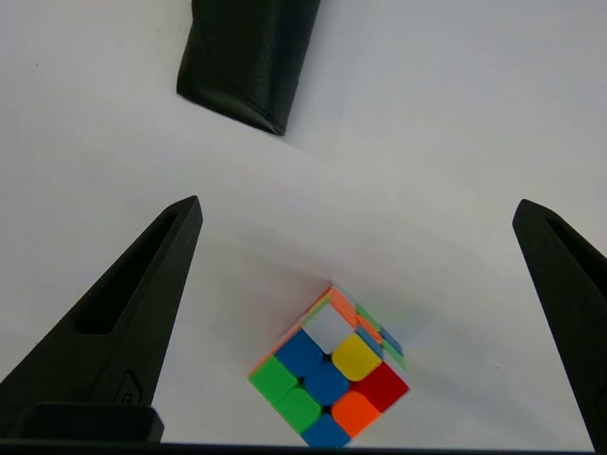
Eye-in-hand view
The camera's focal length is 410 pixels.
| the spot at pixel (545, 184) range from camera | 0.260 meters |
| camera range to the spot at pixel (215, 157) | 0.283 meters |
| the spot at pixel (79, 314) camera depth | 0.085 meters |
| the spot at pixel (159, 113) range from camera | 0.290 meters |
